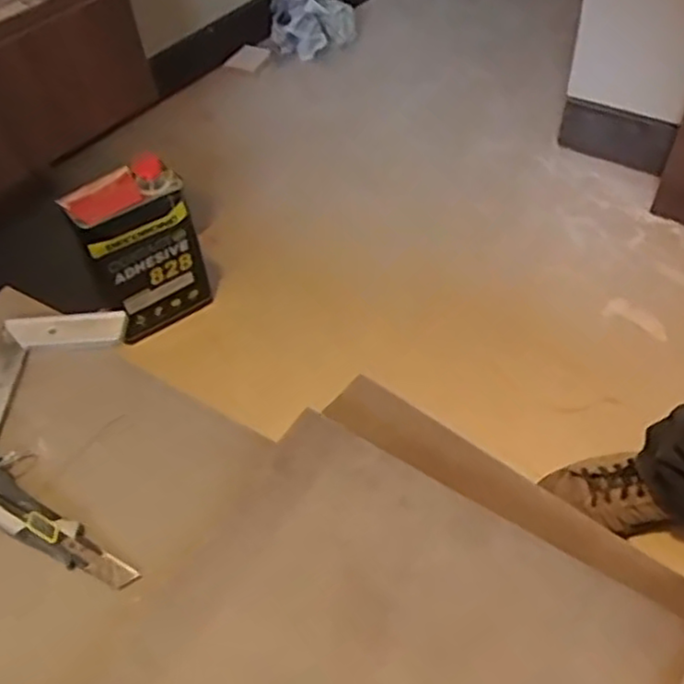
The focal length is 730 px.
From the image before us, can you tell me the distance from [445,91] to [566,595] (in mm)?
1589

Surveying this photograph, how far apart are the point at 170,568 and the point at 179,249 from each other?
0.705 m

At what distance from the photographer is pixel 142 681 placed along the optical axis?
49.5 cm

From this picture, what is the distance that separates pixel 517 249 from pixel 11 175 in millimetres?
860

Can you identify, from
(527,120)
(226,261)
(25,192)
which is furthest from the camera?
(527,120)

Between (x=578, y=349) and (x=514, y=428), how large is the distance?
0.587 feet

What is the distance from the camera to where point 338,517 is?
548mm

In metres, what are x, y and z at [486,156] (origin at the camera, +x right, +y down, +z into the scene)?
(0.338, -0.435, 1.706)

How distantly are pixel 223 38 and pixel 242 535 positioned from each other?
64.48 inches

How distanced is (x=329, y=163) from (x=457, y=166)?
298 mm

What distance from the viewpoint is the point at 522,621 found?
0.497 m

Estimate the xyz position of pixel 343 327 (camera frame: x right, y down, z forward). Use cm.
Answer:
(0.3, -2.6, 130.2)

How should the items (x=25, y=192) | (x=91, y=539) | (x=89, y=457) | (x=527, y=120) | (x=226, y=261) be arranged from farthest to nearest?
(x=527, y=120) > (x=226, y=261) > (x=25, y=192) > (x=89, y=457) > (x=91, y=539)

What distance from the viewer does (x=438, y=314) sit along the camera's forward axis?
1.269 meters

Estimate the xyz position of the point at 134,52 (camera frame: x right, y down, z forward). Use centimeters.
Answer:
(-34.6, -48.4, 121.8)

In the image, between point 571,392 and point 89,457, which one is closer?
point 89,457

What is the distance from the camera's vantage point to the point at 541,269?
1276mm

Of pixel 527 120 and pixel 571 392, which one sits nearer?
pixel 571 392

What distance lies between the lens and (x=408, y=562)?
522 millimetres

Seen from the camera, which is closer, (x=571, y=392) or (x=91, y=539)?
(x=91, y=539)

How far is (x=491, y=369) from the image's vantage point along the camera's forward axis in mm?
1149

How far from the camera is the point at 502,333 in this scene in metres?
1.198

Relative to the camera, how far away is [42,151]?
1.183 m
